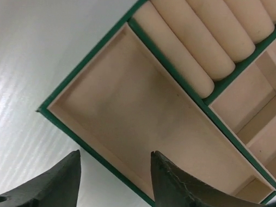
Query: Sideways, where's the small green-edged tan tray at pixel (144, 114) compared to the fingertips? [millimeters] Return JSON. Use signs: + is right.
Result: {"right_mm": 19}
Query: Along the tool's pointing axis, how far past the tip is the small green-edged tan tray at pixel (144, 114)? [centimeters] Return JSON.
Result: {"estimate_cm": 2.4}
